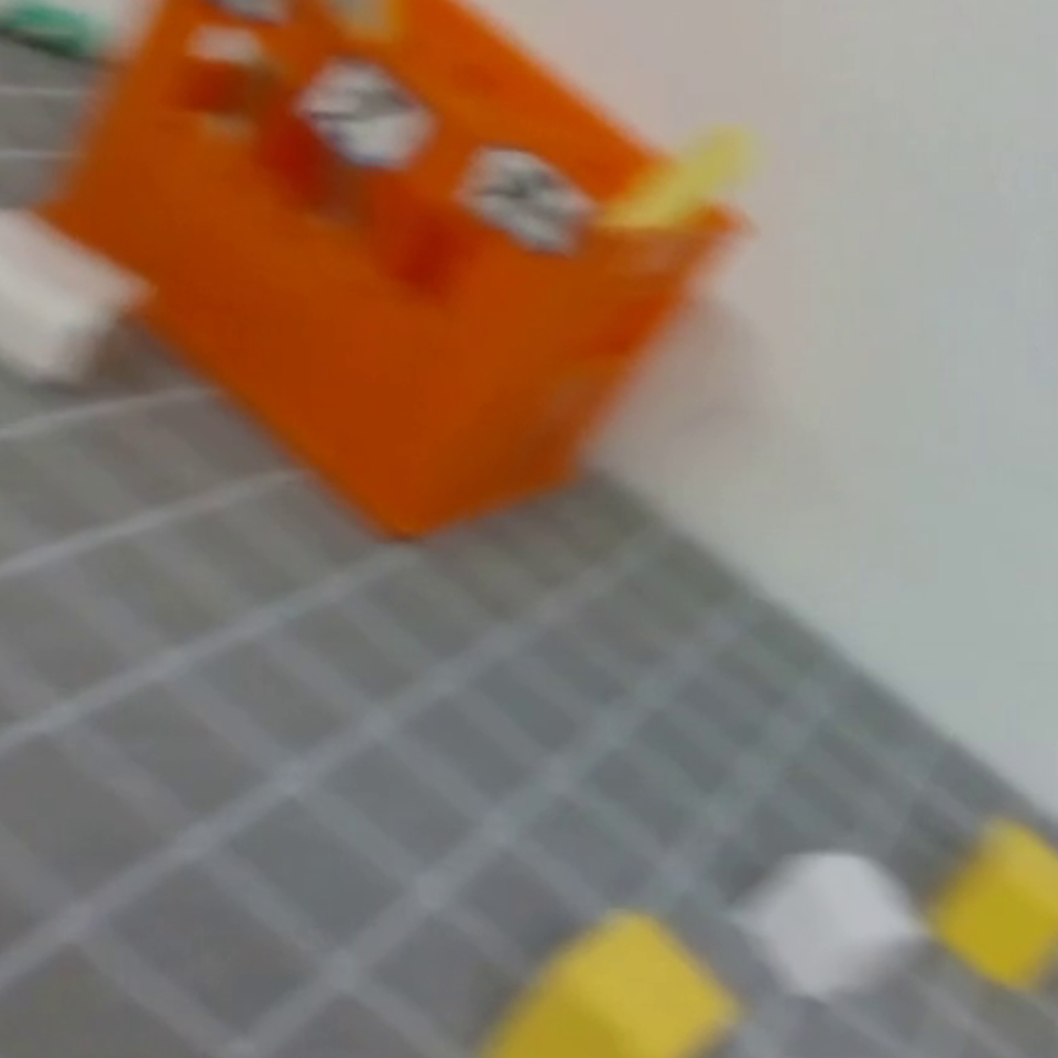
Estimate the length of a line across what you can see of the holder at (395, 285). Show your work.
Actual span ~ 20.0 cm
Edge pixels: (137, 45), (604, 407)
Span in pixels = sqrt((604 - 137)**2 + (407 - 45)**2) = 591 px
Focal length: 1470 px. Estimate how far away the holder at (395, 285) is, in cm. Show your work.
Distance = focal length * actual span / span in pixels = 1470 * 20.0 / 591 = 49.7 cm
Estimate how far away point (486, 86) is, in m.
0.602
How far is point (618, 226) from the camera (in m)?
0.476
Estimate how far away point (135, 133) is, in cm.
50.2
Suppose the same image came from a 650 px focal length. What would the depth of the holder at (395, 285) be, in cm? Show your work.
Distance = focal length * actual span / span in pixels = 650 * 20.0 / 591 = 22.0 cm
